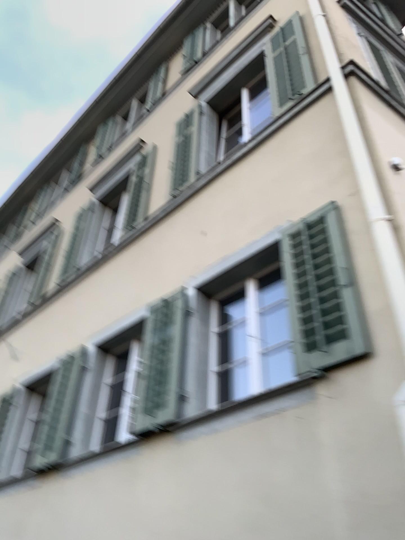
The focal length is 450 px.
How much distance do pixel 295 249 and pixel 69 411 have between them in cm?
284

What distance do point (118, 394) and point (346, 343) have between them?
2.71m

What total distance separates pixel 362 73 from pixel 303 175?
129 centimetres

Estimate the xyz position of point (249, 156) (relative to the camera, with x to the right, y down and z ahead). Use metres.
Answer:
(0.47, -1.09, 4.50)

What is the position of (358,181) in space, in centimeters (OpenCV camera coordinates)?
(103, -55, 296)

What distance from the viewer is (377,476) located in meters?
2.08

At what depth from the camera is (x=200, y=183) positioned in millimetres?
4863

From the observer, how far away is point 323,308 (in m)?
2.72

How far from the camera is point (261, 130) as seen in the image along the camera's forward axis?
178 inches

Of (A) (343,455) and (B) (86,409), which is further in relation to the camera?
(B) (86,409)

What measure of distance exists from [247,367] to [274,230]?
3.60 ft

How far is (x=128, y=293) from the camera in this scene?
4.97 m

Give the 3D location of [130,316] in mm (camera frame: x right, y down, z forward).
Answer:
(-731, 535, 4645)

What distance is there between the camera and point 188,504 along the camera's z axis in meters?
2.86

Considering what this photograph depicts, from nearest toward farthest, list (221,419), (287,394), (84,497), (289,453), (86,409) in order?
(289,453) < (287,394) < (221,419) < (84,497) < (86,409)

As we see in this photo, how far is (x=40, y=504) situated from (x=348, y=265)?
355cm

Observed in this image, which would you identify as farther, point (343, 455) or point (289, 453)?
point (289, 453)

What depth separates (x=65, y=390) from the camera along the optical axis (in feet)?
15.3

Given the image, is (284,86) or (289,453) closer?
(289,453)

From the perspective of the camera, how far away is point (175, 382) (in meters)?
3.45

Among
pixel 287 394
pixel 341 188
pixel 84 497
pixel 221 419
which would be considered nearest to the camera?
pixel 287 394

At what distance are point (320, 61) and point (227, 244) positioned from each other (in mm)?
1846

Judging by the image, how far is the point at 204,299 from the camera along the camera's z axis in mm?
3967
